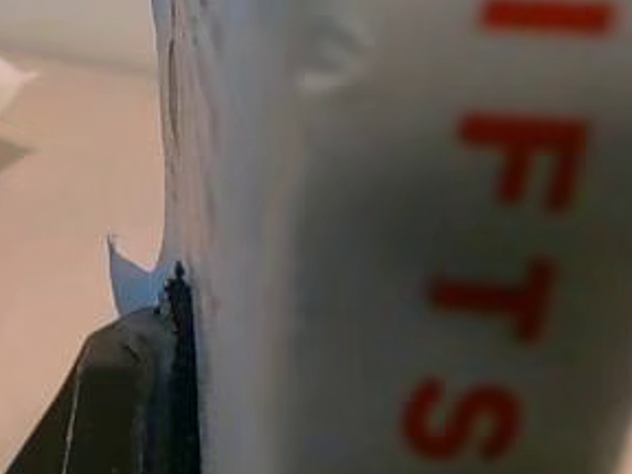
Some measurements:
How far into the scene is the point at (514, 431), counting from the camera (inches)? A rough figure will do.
2 inches
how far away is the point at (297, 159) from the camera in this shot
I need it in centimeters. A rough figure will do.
5 centimeters
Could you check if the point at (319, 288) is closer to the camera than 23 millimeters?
No
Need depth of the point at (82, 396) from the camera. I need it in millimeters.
74 millimeters
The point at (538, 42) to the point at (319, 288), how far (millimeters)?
18 millimeters
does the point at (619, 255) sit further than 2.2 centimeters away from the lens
Yes
